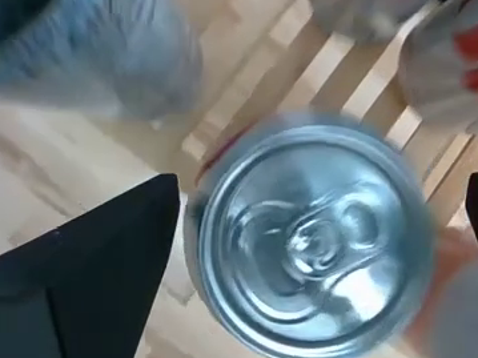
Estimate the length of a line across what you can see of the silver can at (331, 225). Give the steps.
Real size ~ 5.3 cm
Endpoints: (207, 303), (412, 176)
Size in the image = sqrt((412 - 207)**2 + (303 - 176)**2) = 241 px
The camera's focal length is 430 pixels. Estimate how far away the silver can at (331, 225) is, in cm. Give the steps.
Distance = focal length * real size / size in the image = 430 * 5.3 / 241 = 9.5 cm
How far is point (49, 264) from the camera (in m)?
0.062
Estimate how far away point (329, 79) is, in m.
0.225
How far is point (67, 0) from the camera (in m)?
0.066
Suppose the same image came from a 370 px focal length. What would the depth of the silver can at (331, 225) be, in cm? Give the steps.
Distance = focal length * real size / size in the image = 370 * 5.3 / 241 = 8.1 cm
